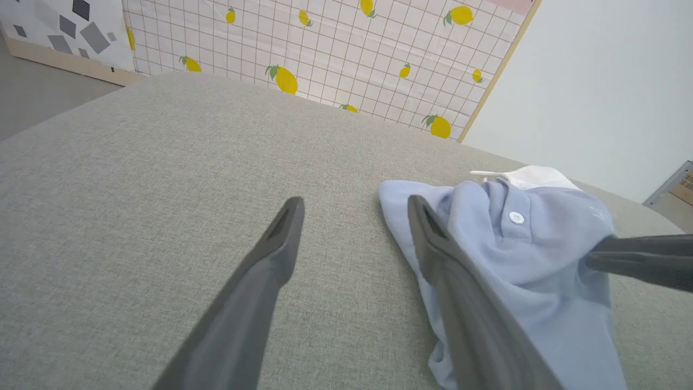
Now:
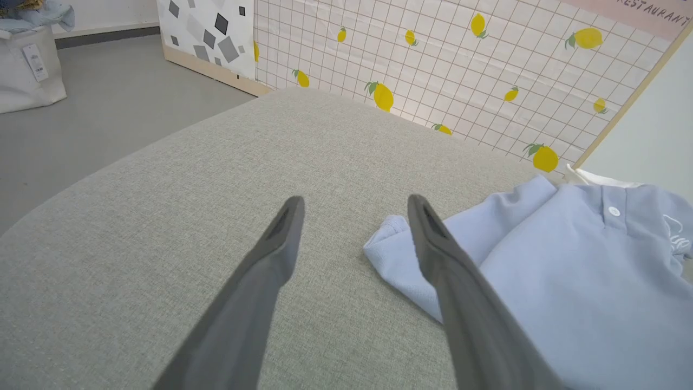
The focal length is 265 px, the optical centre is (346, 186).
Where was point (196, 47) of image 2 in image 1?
[51, 38]
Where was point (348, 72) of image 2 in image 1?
[245, 56]
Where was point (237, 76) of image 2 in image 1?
[111, 68]
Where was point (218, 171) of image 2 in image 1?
[67, 171]
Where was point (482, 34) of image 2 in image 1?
[371, 14]
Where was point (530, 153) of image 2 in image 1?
[428, 123]
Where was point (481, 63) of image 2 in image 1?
[375, 42]
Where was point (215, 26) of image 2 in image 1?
[74, 10]
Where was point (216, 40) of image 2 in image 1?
[77, 27]
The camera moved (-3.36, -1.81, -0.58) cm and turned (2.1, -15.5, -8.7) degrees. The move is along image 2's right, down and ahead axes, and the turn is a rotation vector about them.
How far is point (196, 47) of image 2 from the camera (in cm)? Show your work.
Same point in image 1: (51, 38)
Lens distortion: too large to triangulate
Depth ≈ 116.1 cm
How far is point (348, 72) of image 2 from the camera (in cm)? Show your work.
Same point in image 1: (245, 56)
Lens distortion: small
Without the rotation = (245, 56) rotated by (-2.1, 15.5, 8.7) degrees = (340, 67)
Shift in x = 340 − 348 = -8 px, too small to triangulate
Depth ≈ 96.2 cm
